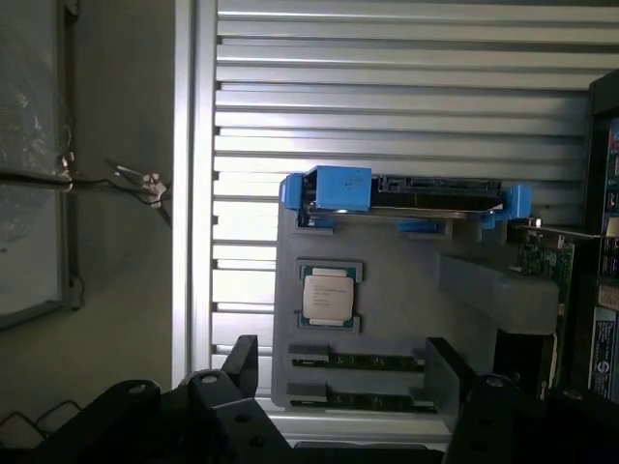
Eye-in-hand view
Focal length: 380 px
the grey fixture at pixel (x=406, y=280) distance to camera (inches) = 13.2
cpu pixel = (x=329, y=295)
